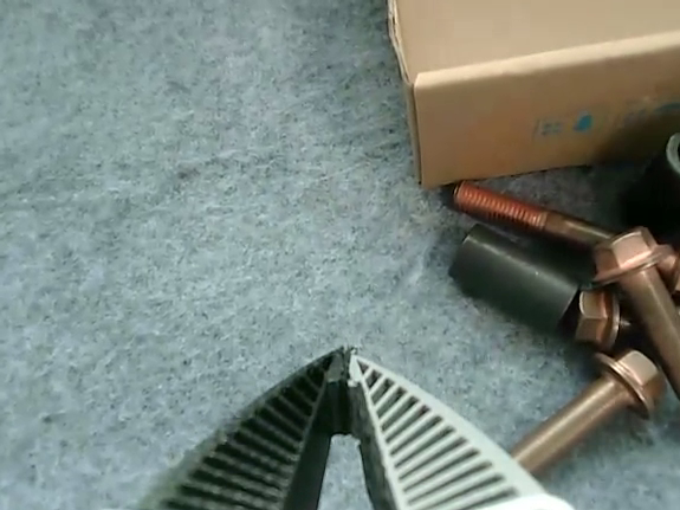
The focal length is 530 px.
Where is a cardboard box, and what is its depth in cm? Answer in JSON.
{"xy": [518, 85], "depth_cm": 12.9}
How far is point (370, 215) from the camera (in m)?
0.175
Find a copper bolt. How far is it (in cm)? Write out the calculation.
Location: (629, 383)
Opposite edges: (552, 463), (647, 358)
Apparent size = sqrt((647 - 552)^2 + (463 - 358)^2) = 142 px
Physical size: about 3.6 cm
Distance = focal length * physical size / apparent size = 530 * 3.6 / 142 = 13.4 cm
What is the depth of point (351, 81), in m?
0.192
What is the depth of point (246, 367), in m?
0.164
